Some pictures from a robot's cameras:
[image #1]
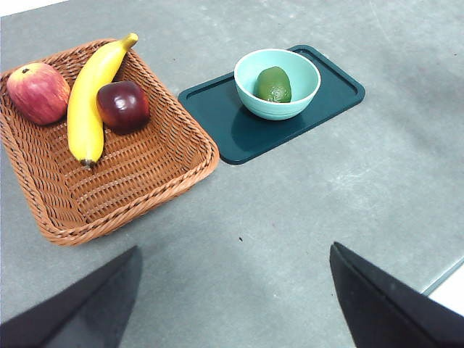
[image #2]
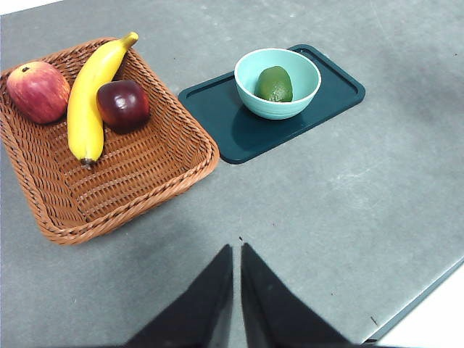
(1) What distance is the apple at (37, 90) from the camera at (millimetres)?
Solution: 404 mm
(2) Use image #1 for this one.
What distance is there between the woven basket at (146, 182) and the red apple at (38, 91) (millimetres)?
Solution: 171 mm
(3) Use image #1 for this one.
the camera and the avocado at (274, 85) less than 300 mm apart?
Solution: nope
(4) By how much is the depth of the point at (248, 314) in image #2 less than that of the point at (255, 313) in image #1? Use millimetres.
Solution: 225 mm
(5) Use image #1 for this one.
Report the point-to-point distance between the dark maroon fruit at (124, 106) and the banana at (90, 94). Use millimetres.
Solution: 58 mm
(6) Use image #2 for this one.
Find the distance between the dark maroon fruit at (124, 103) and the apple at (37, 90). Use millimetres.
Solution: 106 mm
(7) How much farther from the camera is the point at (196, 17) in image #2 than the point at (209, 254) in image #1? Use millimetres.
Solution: 279 mm
